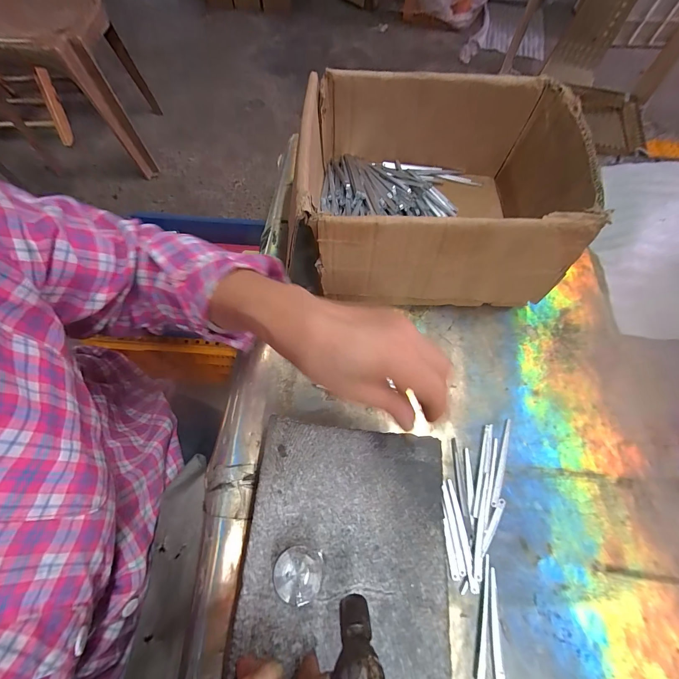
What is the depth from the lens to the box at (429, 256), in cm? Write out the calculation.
Edges: (292, 187), (603, 187)
Real size across the line of sight ≈ 37.3 cm
Size in the image = 603 − 292 = 311 px
Focal length ≈ 310 px
Depth = focal length × real size ÷ size in the image = 310 × 37.3 ÷ 311 = 37.2 cm
